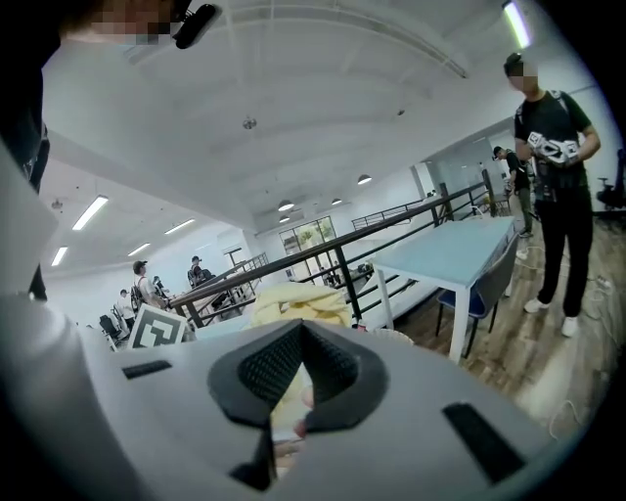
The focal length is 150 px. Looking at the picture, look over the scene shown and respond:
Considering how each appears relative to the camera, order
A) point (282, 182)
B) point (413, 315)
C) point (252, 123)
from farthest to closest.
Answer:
point (282, 182) → point (252, 123) → point (413, 315)

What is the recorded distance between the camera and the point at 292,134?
312.1cm

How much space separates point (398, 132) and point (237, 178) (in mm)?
5396

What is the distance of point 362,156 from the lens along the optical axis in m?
5.25

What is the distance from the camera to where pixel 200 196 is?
2009 millimetres

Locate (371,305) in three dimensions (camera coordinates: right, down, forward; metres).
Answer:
(0.646, 0.536, 1.326)

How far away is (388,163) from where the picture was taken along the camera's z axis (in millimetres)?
4542

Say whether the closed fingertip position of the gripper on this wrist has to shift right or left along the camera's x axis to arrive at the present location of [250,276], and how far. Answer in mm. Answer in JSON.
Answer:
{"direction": "left", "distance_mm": 415}

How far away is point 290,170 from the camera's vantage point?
4.96 meters

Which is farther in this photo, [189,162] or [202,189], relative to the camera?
[202,189]

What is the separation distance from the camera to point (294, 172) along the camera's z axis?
5.22 metres

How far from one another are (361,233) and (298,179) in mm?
5508

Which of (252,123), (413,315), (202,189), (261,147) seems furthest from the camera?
(261,147)

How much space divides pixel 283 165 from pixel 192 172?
127.07 inches

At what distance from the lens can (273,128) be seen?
270.3 centimetres

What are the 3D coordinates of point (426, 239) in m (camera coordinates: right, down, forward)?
(1.087, -0.105, 1.100)

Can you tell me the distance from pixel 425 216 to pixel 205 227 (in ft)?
23.48

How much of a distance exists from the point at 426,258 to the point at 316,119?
376.4cm

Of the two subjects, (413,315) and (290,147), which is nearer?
(413,315)

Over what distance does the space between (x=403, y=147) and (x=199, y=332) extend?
20.673ft

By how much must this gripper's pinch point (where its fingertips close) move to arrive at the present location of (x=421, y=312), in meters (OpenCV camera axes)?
(1.191, 0.577, 1.113)

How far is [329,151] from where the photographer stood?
14.526 feet

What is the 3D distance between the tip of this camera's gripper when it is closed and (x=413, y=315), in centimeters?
170.0

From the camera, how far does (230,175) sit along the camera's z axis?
3.86m

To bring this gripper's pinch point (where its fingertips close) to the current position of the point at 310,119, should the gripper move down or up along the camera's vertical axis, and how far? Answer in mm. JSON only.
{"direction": "up", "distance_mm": 3079}

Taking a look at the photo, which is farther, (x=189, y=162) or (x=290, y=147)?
(x=290, y=147)

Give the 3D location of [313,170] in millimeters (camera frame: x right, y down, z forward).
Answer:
(339, -3244, 5538)
